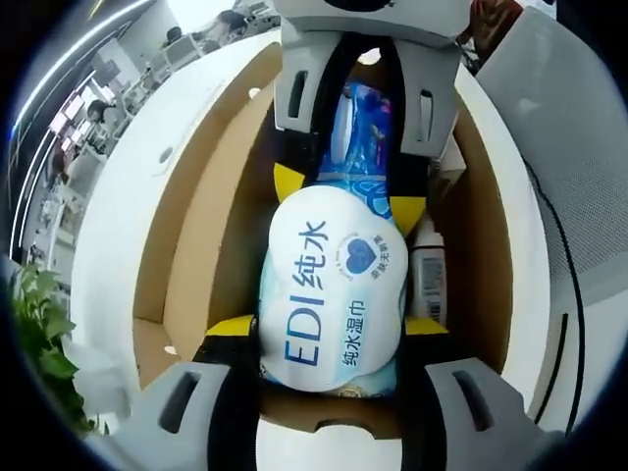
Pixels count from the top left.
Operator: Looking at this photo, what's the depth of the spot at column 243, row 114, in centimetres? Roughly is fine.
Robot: 21 cm.
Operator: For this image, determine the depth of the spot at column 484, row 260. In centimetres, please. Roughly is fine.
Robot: Approximately 10 cm.
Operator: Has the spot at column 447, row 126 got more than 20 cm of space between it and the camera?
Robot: no
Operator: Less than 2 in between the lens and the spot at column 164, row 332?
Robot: no
